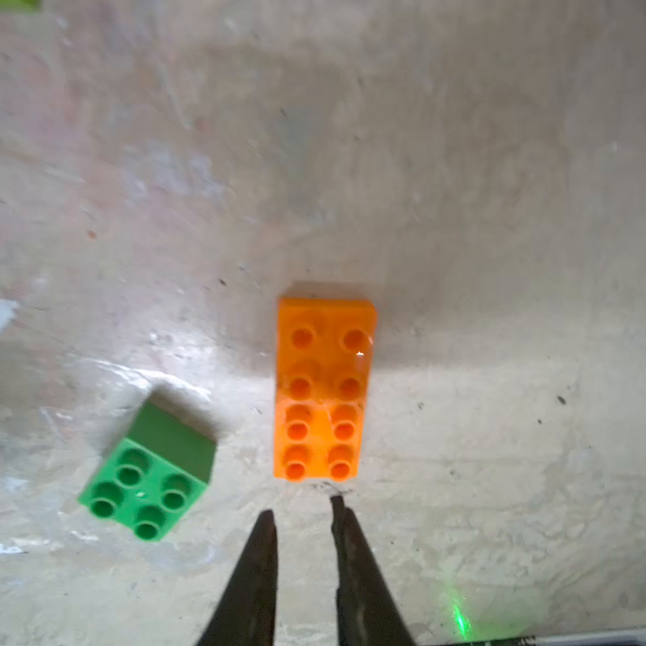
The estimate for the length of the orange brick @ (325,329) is 6 cm.
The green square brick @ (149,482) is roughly 3 cm across.
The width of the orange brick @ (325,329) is 3 cm.
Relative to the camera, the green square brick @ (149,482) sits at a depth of 12 cm.
